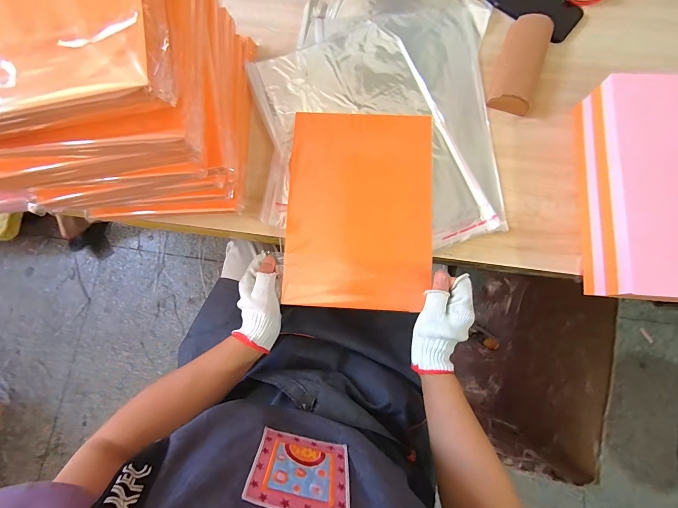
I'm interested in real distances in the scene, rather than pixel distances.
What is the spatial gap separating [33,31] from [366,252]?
1.312 ft

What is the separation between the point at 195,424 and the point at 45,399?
1.309 metres

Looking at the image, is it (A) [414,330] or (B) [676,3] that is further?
(B) [676,3]

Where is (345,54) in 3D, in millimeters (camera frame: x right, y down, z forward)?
(11, -339, 526)

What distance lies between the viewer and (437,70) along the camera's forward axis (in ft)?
1.763

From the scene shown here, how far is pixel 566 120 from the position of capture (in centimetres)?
50.8

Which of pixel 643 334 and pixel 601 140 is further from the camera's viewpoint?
pixel 643 334

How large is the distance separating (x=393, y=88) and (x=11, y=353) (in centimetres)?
158.9

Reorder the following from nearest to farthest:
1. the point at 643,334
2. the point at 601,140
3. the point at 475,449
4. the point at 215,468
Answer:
1. the point at 215,468
2. the point at 475,449
3. the point at 601,140
4. the point at 643,334

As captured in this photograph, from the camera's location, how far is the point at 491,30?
54.2 cm

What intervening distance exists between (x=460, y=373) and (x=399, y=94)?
106.4 centimetres

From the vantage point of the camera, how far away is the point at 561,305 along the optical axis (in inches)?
39.71

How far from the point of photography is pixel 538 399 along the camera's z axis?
3.209ft

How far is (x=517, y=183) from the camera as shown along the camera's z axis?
0.487 metres

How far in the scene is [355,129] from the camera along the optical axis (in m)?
0.474

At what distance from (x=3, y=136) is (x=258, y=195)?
0.894ft

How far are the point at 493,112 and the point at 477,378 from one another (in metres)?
0.993

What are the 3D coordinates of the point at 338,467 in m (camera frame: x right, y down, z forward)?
(-0.001, 0.185, 0.272)

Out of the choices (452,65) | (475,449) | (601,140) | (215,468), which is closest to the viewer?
(215,468)

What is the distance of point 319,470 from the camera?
0.861 feet

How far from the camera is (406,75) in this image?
1.715 feet

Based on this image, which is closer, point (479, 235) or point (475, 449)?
point (475, 449)

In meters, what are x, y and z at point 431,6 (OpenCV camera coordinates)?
(0.164, -0.443, 0.557)
